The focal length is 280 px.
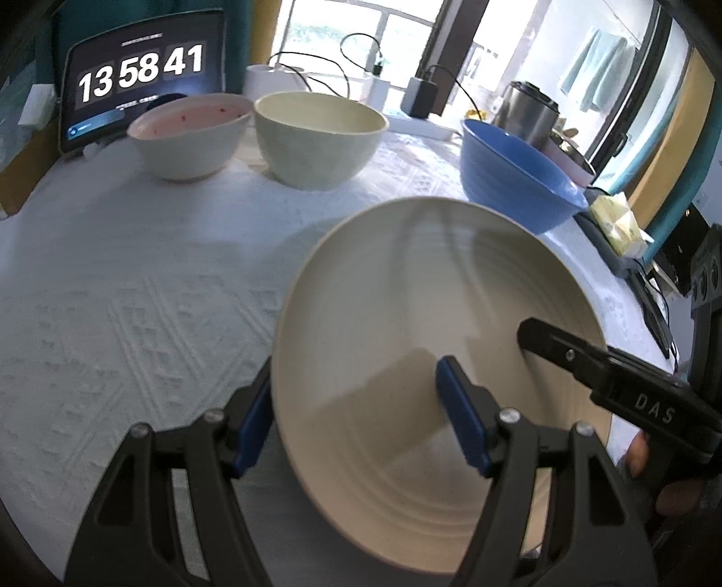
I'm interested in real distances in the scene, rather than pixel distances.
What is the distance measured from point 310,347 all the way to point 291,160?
0.151 metres

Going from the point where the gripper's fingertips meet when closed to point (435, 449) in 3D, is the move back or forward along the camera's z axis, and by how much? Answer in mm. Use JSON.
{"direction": "back", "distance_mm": 23}

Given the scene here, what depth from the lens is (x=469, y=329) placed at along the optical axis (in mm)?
148

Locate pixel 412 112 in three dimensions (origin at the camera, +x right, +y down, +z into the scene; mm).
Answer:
(84, -283, 368)

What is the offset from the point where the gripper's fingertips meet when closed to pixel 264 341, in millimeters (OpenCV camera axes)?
(-50, -8, 8)

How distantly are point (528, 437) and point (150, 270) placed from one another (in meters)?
0.211

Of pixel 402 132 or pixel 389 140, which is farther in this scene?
pixel 402 132

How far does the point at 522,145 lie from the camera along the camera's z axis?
0.921 ft

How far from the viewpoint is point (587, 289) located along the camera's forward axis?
10.29 inches

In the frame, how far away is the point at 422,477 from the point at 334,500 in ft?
0.150

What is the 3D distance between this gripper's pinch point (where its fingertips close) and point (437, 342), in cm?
4.3

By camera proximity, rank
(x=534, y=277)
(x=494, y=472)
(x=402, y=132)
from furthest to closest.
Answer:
(x=402, y=132) > (x=534, y=277) > (x=494, y=472)

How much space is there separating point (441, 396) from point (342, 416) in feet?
0.142

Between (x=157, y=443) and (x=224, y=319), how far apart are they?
0.087 m

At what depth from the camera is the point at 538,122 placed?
0.282m

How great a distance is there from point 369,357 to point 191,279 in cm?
11.7

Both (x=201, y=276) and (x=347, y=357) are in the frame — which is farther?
(x=201, y=276)

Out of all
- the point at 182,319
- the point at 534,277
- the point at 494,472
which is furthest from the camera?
the point at 534,277

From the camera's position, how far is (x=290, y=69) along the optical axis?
0.907 feet

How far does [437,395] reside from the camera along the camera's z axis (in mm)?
123

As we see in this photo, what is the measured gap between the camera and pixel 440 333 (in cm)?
14.3

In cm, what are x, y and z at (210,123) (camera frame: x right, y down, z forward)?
(-15.6, -17.6, 22.1)

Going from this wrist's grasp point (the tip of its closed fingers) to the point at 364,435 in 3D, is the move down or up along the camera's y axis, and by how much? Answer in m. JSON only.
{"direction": "down", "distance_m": 0.025}

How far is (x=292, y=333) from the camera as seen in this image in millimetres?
103

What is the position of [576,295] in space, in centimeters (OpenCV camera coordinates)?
(14.8, 0.3, 14.6)

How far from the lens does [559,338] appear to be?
11.9 cm

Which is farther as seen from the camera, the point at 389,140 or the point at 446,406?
the point at 389,140
